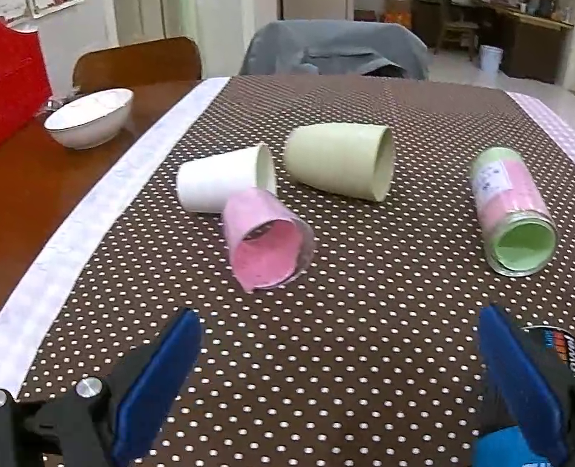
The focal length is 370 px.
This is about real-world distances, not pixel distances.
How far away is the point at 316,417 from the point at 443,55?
4.38 metres

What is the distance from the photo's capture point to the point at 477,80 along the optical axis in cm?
293.5

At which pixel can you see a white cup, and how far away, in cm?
[221,184], 34.3 cm

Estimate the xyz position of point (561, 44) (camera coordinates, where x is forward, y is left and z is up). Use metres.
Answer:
(2.751, -2.834, 1.981)

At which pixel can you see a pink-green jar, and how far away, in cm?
(513,218), 26.2 cm

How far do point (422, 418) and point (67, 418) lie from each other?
0.21 meters

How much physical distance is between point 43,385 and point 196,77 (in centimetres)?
85.8

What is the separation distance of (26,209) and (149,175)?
195 mm

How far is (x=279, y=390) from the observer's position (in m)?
0.23

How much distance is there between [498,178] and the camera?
0.30m

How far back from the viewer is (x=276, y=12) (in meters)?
3.07

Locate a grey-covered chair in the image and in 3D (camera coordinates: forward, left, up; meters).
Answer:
(334, 48), at (0.915, -0.117, 0.499)

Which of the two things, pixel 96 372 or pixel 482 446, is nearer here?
pixel 482 446

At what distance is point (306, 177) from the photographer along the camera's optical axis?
15.27 inches

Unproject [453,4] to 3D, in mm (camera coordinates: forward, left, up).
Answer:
(3580, -1956, 2796)

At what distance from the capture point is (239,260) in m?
0.30

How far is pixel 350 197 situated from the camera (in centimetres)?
39.5

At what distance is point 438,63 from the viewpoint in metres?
3.37

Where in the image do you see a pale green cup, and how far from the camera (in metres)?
(341, 169), 0.359 metres

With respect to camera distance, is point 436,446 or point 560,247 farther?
point 560,247

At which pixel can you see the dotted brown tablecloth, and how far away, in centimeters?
[334, 377], 23.8 centimeters

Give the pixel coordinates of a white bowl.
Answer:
[89,117]

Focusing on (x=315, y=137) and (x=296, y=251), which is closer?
(x=296, y=251)
